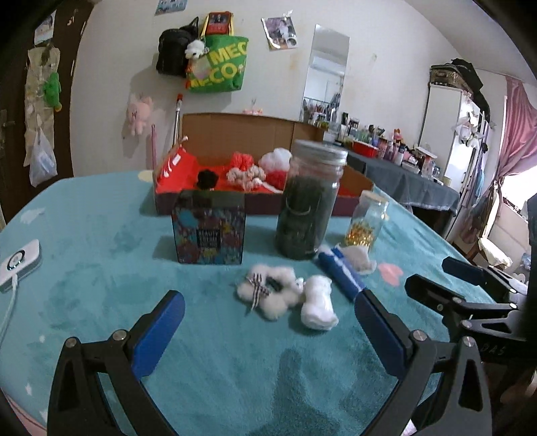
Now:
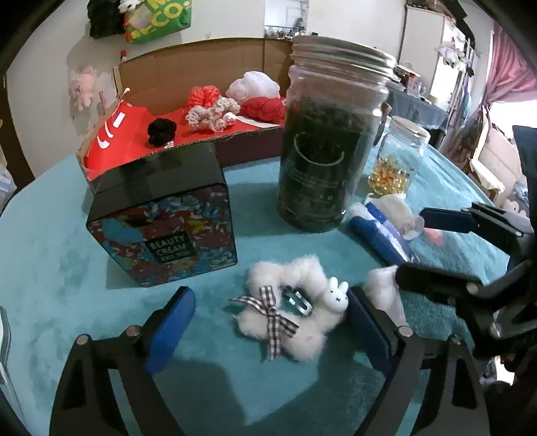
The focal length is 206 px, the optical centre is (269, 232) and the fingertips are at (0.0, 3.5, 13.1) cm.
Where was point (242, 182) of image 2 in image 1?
[256, 225]
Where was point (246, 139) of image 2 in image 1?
[264, 197]
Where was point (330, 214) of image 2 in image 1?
[303, 247]
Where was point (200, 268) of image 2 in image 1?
[218, 259]
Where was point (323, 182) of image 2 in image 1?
[298, 224]
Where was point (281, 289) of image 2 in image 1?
[266, 277]
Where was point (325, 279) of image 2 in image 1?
[291, 278]
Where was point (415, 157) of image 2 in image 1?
[376, 219]
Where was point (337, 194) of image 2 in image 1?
[307, 233]
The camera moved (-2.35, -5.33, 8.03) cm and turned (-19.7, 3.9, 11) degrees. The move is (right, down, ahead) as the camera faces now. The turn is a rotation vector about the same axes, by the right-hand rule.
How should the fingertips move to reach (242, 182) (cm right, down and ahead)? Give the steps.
In image 1: (256, 225)
Lens distortion: small
With the camera's turn undone = (256, 225) rotated by (19.7, -3.9, -11) degrees = (232, 155)
Shift in y = 155 - 182 = -27 px
Pixels from centre = 155 - 232 = -77 px
Depth = (focal length × move down - pixels from centre × move ahead) / shift = (206 × (-5.33) - (-77) × 8.03) / (-27) = (-1097.98 - (-618.31)) / (-27) = -479.67 / (-27) = 17.8 cm
Right of the camera ≈ -2.4 cm
Down from the camera ≈ -4.5 cm
From the fingertips = (right, down, depth) - fingertips = (-2.4, -4.5, 17.8) - (0.0, 3.5, 13.1) = (-2.4, -8.0, 4.7) cm
Would the fingertips close on that exact spot? no
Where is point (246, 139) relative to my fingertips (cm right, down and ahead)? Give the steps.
In image 1: (264, 197)
Lens distortion: too large to triangulate
Depth ≈ 16.9 cm
Right of the camera ≈ -2.0 cm
Down from the camera ≈ -8.3 cm
From the fingertips = (right, down, depth) - fingertips = (-2.0, -8.3, 16.9) - (0.0, 3.5, 13.1) = (-2.0, -11.8, 3.8) cm
Would the fingertips close on that exact spot? no
